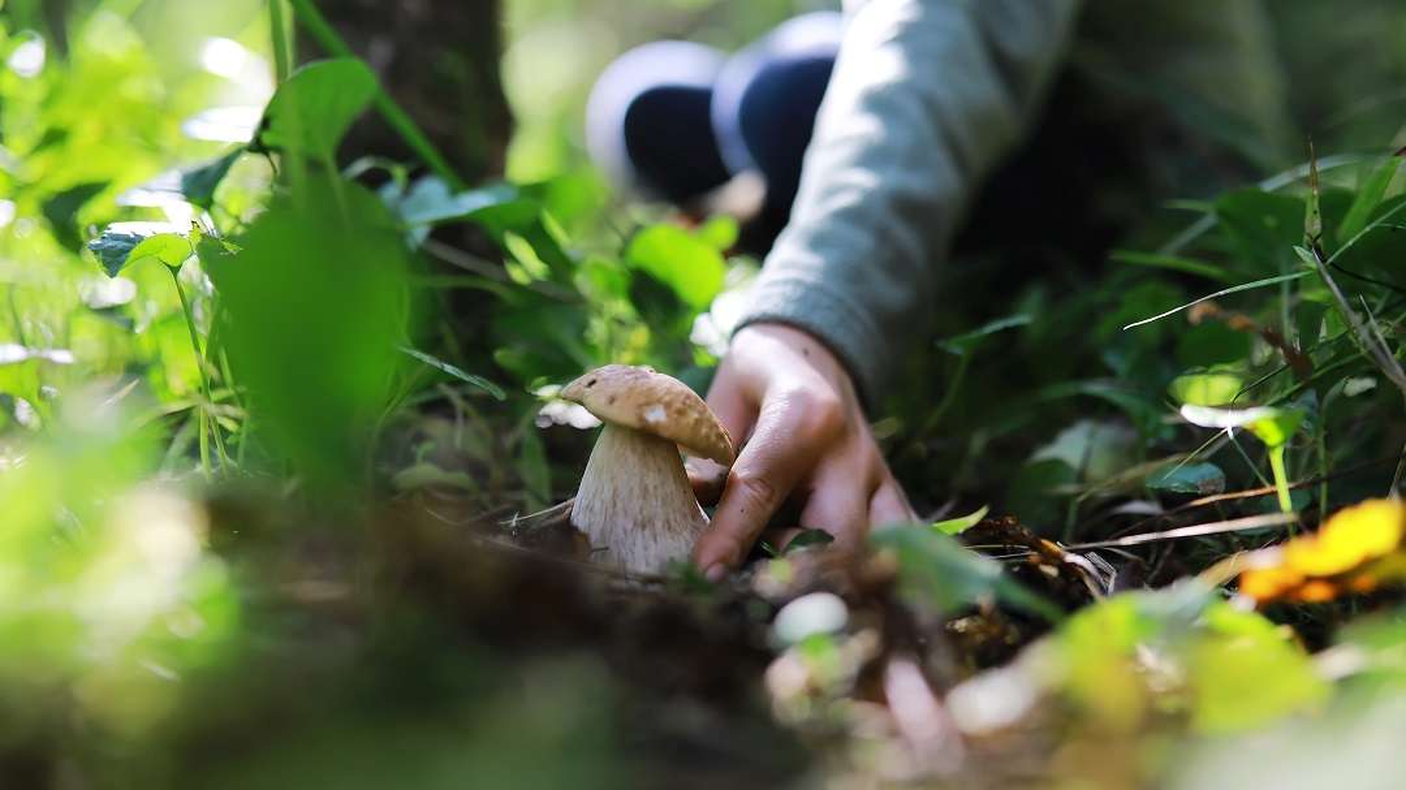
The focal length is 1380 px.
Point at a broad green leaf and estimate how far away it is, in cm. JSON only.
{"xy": [317, 326], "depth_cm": 38.9}
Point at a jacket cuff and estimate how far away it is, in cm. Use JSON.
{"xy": [823, 326], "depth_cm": 76.9}
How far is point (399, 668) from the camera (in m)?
0.400
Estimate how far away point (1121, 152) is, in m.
1.141
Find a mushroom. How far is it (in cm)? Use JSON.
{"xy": [643, 467], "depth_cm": 61.8}
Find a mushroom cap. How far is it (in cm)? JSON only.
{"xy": [652, 408], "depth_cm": 58.7}
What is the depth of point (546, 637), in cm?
42.9
